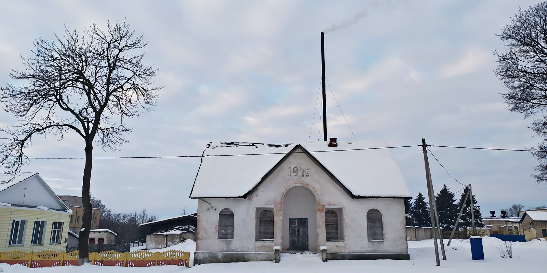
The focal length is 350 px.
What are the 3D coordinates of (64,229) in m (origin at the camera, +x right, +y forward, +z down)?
(-16.73, 28.36, 7.44)

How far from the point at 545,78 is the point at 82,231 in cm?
2358

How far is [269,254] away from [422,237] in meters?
29.4

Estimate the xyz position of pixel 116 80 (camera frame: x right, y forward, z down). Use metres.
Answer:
(-8.57, 19.31, -3.05)

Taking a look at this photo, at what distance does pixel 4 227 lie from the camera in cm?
2225

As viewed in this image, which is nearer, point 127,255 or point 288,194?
point 127,255

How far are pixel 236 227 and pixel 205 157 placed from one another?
557 cm

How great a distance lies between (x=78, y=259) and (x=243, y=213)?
8.39 metres

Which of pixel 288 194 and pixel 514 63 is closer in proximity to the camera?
pixel 514 63

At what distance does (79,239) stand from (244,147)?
11062 millimetres

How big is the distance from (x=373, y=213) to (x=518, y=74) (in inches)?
403

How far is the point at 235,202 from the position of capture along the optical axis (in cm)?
1969

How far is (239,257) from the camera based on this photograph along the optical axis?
18938 mm

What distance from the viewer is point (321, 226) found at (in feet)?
63.7

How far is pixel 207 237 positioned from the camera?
19.4 meters

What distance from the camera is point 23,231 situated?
23938 millimetres

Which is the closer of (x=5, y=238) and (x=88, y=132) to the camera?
(x=88, y=132)

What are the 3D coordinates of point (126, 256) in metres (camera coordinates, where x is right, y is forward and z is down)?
(-7.48, 18.03, 6.14)

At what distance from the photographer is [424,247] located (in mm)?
21906

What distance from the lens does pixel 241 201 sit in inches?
774

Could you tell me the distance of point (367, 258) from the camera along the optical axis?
18.8 m
